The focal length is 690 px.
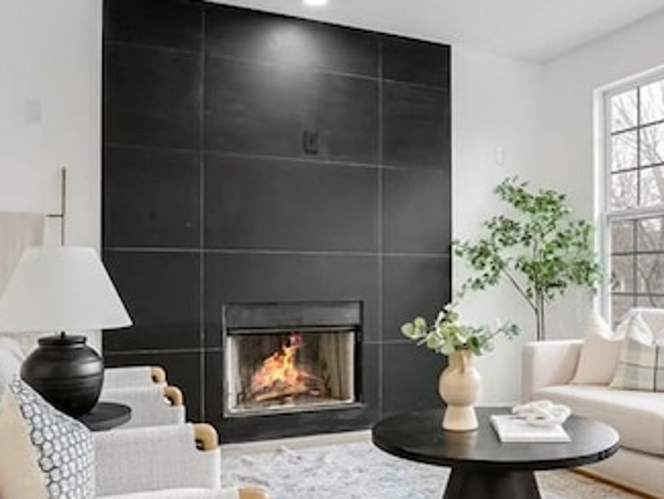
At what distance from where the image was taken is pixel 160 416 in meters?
2.91

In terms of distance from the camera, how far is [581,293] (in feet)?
16.6

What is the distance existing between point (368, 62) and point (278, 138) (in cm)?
89

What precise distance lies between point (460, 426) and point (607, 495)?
1.08m

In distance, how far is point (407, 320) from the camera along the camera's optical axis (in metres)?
4.95

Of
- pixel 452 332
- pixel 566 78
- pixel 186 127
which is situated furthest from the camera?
pixel 566 78

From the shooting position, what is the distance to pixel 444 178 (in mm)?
5110

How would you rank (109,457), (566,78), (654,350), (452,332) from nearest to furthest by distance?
(109,457), (452,332), (654,350), (566,78)

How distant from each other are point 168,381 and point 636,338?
2.75 m

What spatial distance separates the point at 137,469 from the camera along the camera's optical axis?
2.08 metres

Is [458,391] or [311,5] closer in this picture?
[458,391]

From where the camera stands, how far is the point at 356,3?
4.42 metres

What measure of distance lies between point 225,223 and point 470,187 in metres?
1.94

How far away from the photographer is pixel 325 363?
16.0 ft

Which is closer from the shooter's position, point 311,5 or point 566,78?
point 311,5

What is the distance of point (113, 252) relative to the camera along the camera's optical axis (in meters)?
4.17

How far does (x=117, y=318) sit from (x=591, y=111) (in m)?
3.90

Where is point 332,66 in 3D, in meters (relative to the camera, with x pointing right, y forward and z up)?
(0.01, 4.77, 1.24)

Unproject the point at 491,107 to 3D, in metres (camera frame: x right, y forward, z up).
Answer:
(1.25, 5.34, 1.10)

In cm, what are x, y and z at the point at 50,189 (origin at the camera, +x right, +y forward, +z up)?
(-160, 410, 34)

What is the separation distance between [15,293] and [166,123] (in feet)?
7.04

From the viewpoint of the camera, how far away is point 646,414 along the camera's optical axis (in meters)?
3.13

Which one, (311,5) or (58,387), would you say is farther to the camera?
(311,5)
